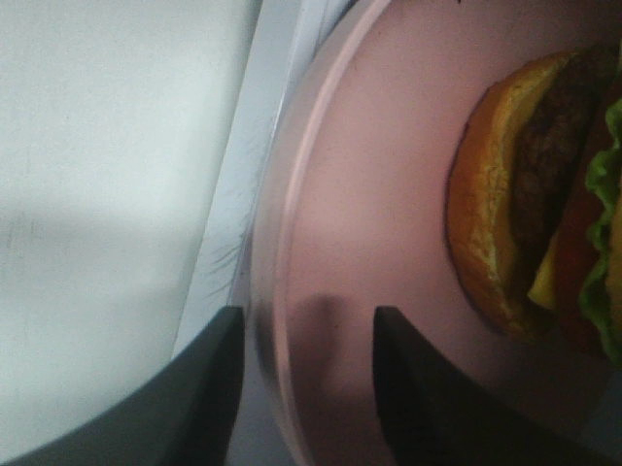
measured depth of the burger at [536, 204] = 15.4 cm.
depth of pixel [298, 149] = 10.5 cm.
distance camera to pixel [475, 138] = 16.8 cm.
camera range to pixel [321, 179] = 14.7 cm.
pixel [333, 26] camera range = 14.6 cm.
pixel [448, 217] range from camera = 18.0 cm.
range the burger at [536, 204] to pixel [448, 217] = 3.3 cm.
spatial distance pixel [321, 179] to pixel [298, 149] = 4.2 cm.
